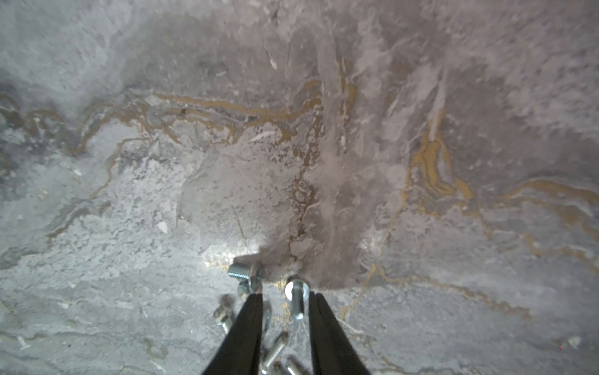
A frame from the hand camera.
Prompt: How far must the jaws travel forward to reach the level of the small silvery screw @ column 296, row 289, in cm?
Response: The small silvery screw @ column 296, row 289 is 1.0cm ahead.

